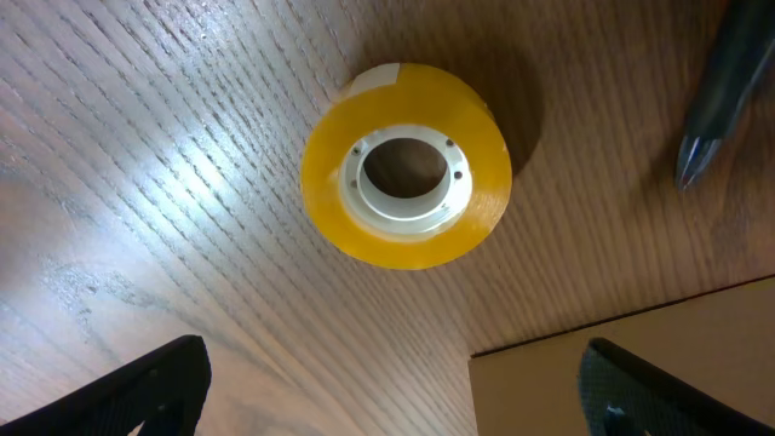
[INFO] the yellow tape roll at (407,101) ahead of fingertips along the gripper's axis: 0.9 in
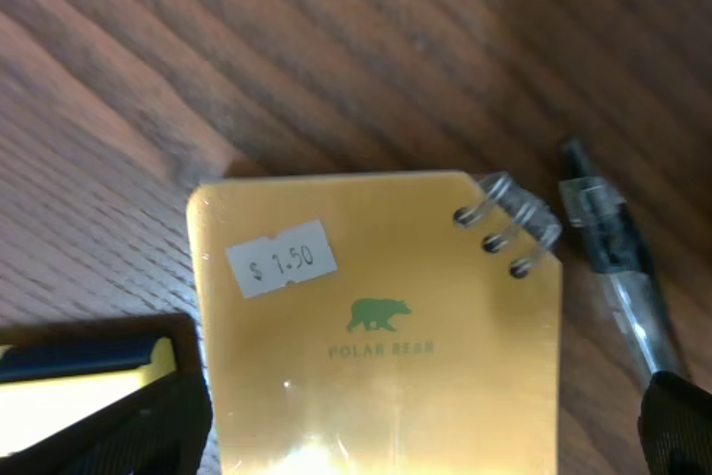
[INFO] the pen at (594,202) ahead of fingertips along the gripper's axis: 1.2 in
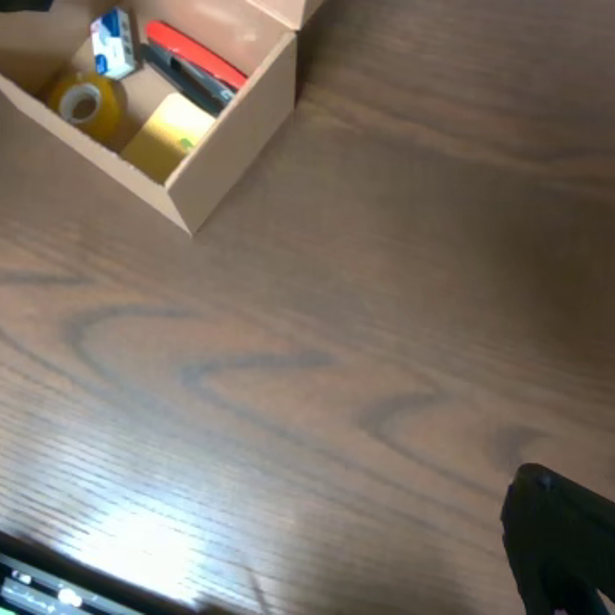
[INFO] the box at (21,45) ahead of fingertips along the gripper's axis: 15.8 in
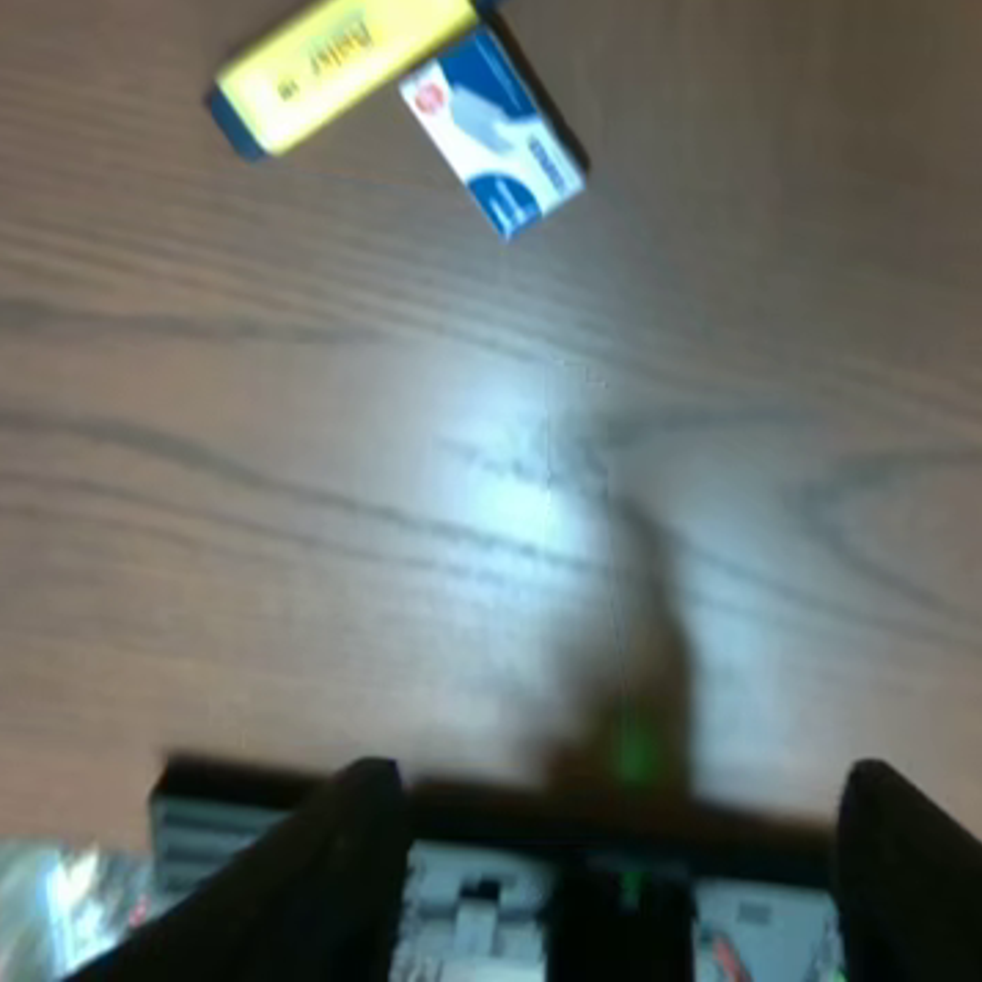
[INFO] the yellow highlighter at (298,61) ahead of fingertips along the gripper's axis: 8.4 in
